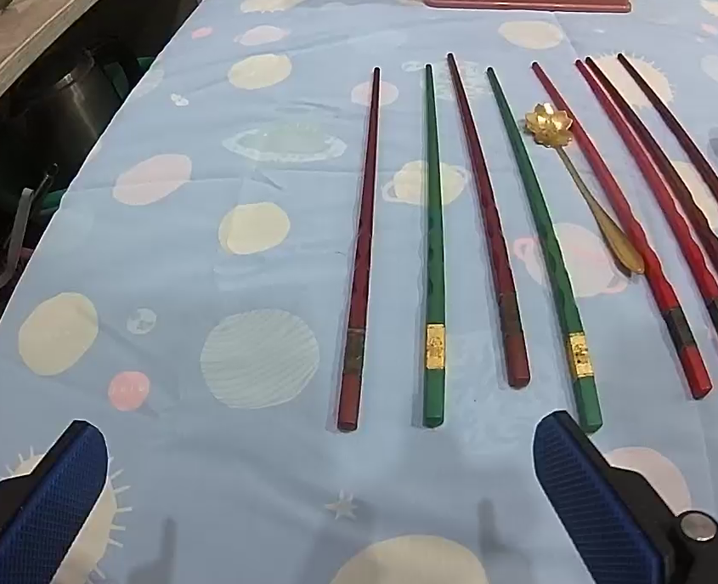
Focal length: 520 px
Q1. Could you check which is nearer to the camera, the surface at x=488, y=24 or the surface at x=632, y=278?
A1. The surface at x=632, y=278.

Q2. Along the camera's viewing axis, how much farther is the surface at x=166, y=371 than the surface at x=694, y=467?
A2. Around 0.048 m.

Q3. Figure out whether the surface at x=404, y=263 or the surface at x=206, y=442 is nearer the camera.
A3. The surface at x=206, y=442.

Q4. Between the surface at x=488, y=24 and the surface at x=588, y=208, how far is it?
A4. Around 0.203 m.

